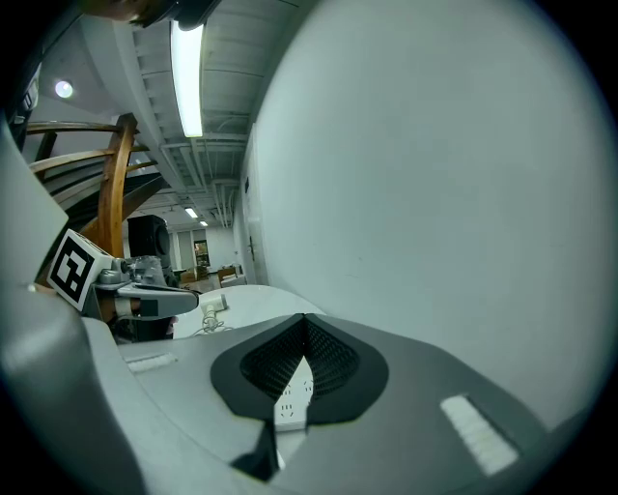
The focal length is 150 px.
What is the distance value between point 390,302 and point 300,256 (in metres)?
0.40

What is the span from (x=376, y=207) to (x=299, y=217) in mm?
339

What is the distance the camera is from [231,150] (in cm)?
151.6

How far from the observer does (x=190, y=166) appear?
5.247 ft

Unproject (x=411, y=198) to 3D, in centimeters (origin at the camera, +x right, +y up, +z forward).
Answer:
(17.9, 8.0, 21.6)

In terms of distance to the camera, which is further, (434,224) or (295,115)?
(295,115)

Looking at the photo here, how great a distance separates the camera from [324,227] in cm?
44.4

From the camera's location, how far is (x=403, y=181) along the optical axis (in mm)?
223

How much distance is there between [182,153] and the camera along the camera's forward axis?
129.2 centimetres

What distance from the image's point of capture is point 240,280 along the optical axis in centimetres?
344.2

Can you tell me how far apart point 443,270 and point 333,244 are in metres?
0.28

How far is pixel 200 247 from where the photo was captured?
3571 mm

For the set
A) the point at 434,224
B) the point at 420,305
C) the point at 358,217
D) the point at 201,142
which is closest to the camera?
the point at 434,224

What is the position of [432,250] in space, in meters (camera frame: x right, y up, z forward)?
(0.204, -0.009, 0.199)

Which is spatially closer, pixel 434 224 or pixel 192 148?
pixel 434 224

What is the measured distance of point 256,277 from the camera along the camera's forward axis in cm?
186.0

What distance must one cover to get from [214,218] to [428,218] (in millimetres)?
4342

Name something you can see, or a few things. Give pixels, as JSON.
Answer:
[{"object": "strip", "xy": [293, 396]}]
